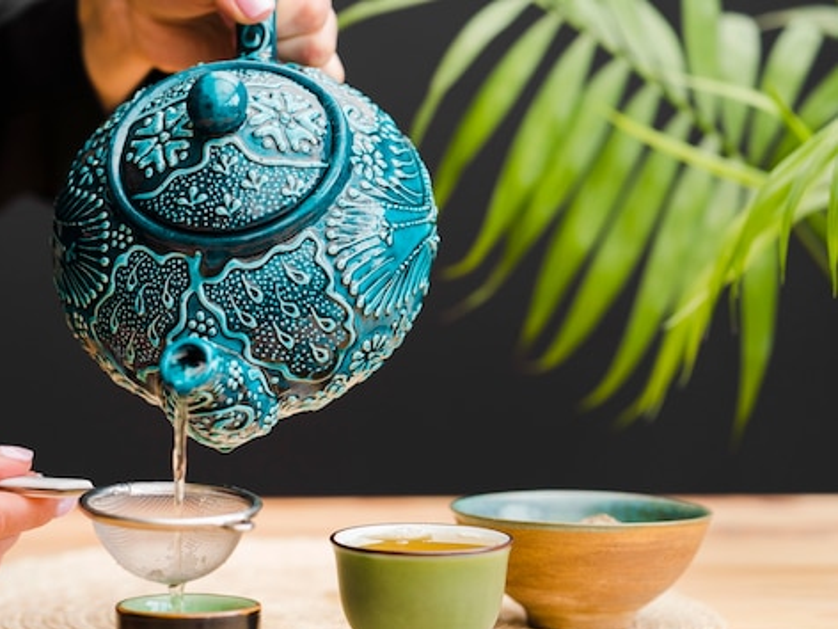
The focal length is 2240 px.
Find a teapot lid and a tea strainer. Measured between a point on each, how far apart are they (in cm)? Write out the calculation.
Teapot lid: at (229, 151), depth ≈ 92.1 cm
Tea strainer: at (169, 526), depth ≈ 89.7 cm
Offset in the image plane ≈ 15.4 cm
Depth offset = 92.1 − 89.7 = 2.4 cm
Distance = √(offset in the image plane² + depth offset²) = √(15.4² + 2.4²) = 15.6 cm
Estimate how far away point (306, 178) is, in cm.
92.5
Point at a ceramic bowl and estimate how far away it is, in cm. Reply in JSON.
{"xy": [588, 551], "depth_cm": 101.5}
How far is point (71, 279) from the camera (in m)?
0.96
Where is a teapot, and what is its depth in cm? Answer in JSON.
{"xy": [244, 240], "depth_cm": 91.3}
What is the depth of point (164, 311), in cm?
92.2
